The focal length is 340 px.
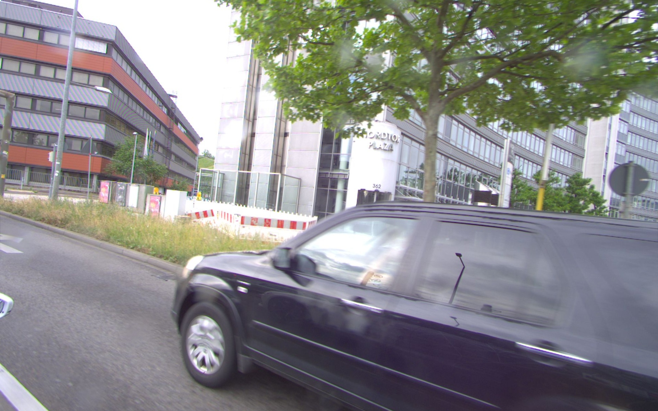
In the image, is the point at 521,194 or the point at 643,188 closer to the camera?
the point at 643,188

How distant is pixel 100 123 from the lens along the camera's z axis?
4171 cm

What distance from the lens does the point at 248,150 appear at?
2604 centimetres

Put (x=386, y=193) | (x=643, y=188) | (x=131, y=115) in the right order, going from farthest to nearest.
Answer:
(x=131, y=115) > (x=386, y=193) > (x=643, y=188)

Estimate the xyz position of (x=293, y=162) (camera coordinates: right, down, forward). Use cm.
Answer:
(-252, -341, 2311)

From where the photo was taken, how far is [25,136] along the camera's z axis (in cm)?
4044

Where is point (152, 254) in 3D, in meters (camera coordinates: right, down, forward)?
(-3.92, 0.86, 7.47)

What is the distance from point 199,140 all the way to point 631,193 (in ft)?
167

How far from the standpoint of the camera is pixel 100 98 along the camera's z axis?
4156 centimetres

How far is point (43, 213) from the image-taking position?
1111 centimetres

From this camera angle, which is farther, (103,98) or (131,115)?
(131,115)

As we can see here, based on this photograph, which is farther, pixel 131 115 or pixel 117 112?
pixel 131 115

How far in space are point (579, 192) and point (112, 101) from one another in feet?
190

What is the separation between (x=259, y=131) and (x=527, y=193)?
80.4 feet

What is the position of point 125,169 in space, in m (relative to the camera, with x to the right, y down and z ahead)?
(-24.95, -5.33, 41.09)

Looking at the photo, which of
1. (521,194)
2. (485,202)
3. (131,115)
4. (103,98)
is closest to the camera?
(485,202)

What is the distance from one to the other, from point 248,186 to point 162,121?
4987cm

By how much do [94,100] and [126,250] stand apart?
43.9 metres

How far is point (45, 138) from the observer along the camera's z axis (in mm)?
40892

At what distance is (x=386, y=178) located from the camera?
67.5ft

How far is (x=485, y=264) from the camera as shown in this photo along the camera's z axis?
1.80 meters

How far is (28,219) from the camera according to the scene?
35.3 ft

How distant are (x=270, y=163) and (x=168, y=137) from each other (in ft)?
184
